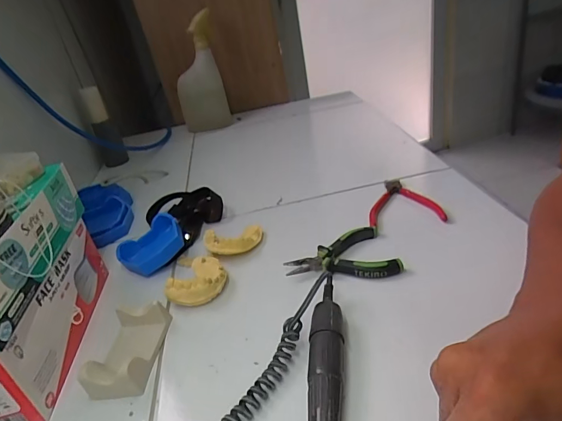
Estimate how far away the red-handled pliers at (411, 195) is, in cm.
52.1
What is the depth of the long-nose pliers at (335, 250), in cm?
44.2
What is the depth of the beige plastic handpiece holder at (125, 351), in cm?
36.6
